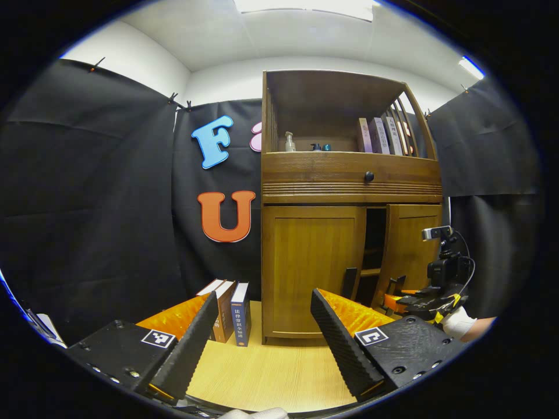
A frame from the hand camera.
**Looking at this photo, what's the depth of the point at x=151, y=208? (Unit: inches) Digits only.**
28.6

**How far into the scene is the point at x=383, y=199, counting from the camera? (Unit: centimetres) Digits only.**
42.8

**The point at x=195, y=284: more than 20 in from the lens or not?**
yes

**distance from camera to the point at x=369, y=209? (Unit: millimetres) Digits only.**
446

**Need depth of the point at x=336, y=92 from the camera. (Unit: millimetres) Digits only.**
590

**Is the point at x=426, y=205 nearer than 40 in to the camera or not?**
yes

